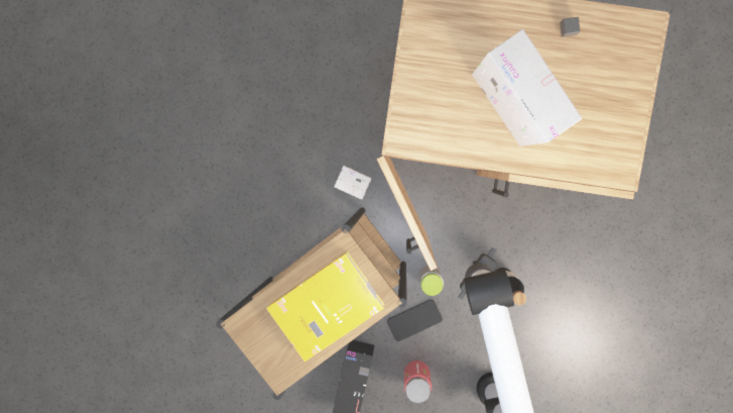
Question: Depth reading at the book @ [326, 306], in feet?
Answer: I'd estimate 3.6 ft.

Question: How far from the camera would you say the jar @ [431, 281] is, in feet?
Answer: Somewhere near 4.6 ft.

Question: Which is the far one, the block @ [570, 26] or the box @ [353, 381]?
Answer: The farther one is the box.

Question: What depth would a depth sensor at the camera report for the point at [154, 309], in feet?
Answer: Approximately 5.2 ft.

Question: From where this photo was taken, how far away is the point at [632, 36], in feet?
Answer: Maybe 3.3 ft.

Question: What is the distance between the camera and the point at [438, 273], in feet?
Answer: It's 4.7 ft away.

